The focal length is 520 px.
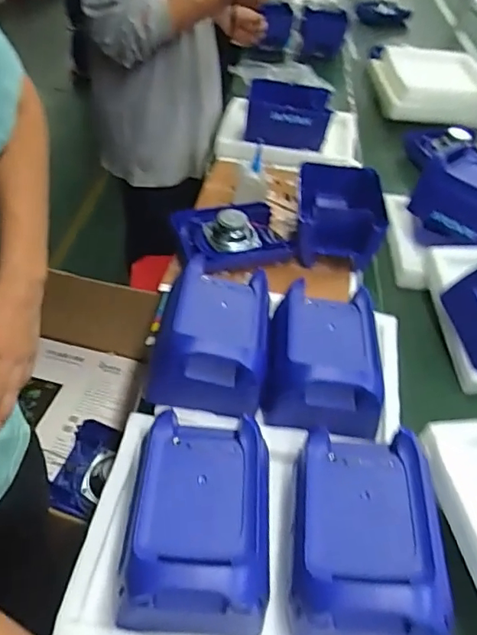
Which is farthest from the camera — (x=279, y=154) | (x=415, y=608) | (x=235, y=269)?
(x=279, y=154)

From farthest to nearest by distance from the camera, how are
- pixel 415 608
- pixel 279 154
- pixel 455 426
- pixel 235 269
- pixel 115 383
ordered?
1. pixel 279 154
2. pixel 115 383
3. pixel 235 269
4. pixel 455 426
5. pixel 415 608

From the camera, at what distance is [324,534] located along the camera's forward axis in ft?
1.83

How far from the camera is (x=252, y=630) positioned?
58.4 cm

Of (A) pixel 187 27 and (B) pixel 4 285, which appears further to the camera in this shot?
(A) pixel 187 27

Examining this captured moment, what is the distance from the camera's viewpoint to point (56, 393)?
45.21 inches

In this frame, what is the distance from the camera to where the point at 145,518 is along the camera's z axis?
0.55 metres

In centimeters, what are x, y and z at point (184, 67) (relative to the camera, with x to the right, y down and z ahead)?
(-11.9, -54.9, 114.0)

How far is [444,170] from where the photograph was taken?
1080 mm

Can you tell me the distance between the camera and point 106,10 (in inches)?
38.42

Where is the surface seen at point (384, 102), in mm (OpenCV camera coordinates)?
(455, -668, 1616)

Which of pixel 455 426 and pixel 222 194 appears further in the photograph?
pixel 222 194

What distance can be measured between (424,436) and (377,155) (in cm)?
127.5

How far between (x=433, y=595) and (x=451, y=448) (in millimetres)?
208

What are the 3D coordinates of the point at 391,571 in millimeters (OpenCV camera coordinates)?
(148, 247, 508)

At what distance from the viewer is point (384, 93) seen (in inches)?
63.60

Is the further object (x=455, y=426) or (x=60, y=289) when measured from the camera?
(x=60, y=289)

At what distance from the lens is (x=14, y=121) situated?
58.8 centimetres

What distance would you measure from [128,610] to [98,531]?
0.402ft

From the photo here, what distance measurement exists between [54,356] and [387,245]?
0.78 meters

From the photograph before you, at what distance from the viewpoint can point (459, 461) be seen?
2.117ft

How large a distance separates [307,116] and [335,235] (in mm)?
409

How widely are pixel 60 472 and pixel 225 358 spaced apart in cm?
50.6
